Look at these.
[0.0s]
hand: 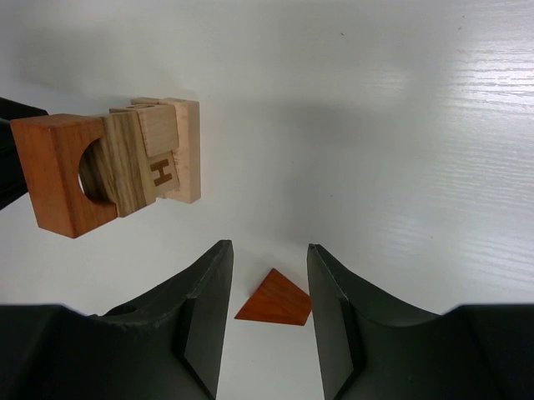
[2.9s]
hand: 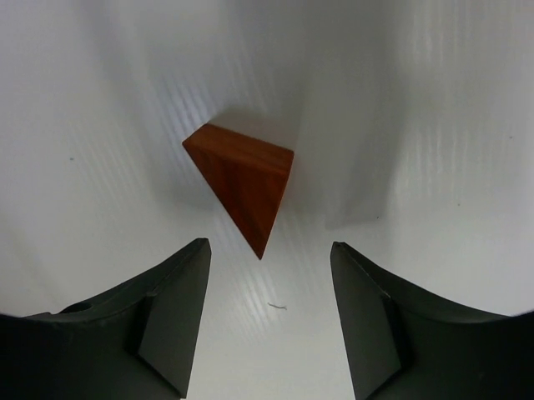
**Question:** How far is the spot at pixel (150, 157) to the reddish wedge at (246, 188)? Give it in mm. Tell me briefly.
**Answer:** Roughly 61 mm in a straight line.

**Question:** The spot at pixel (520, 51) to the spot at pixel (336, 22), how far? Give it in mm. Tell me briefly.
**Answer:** That's roughly 66 mm.

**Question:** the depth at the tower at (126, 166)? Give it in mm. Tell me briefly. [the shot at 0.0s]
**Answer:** About 194 mm.

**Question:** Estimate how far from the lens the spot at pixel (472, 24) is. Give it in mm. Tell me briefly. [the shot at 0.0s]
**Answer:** Looks like 157 mm.

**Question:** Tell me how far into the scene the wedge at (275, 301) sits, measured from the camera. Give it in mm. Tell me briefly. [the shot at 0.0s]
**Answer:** Roughly 233 mm.

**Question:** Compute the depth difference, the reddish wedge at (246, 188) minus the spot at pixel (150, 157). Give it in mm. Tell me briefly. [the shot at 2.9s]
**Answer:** Estimated -33 mm.

